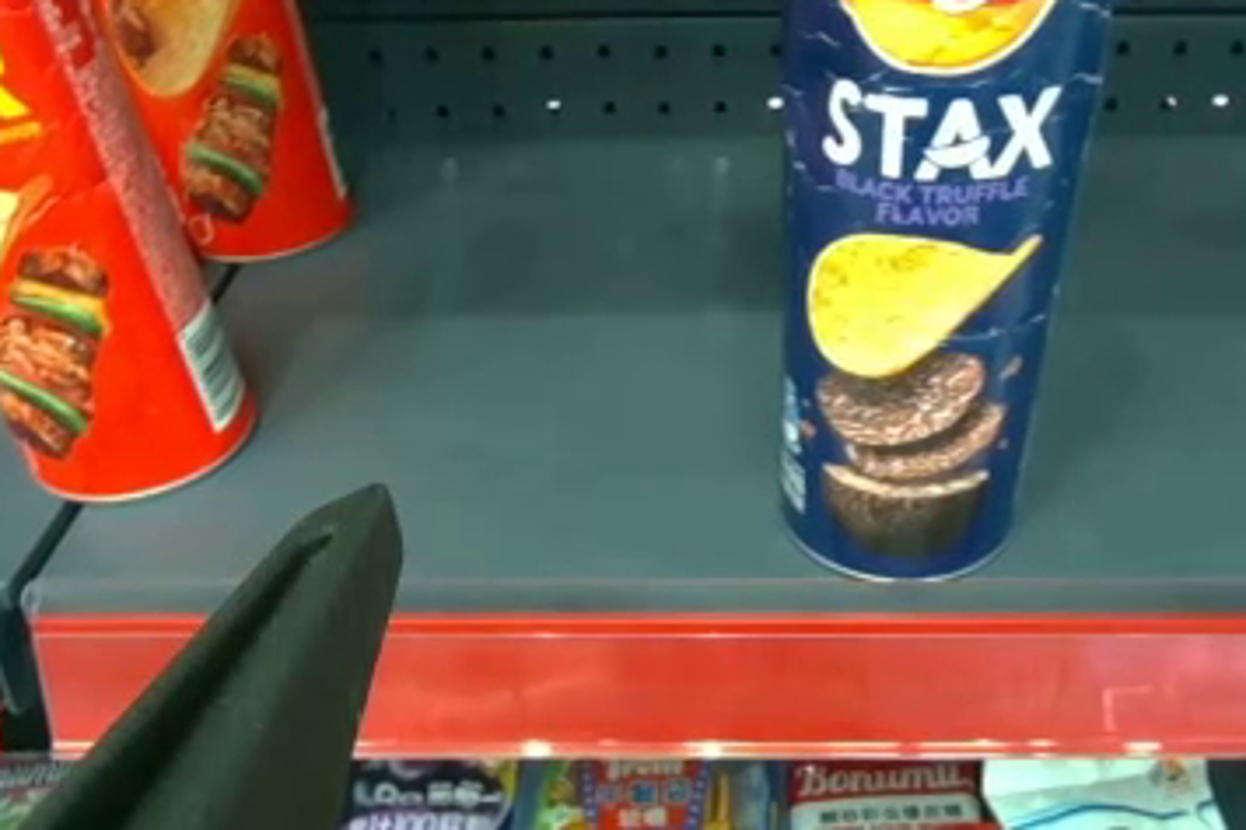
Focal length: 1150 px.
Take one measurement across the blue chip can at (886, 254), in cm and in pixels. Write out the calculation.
Real size ≈ 5.9 cm
Edge pixels: (790, 254), (1063, 256)
Size in pixels = √((1063 − 790)² + (256 − 254)²) = 273 px
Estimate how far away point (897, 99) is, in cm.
21.4
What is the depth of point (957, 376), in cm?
25.5
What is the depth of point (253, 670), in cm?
9.7
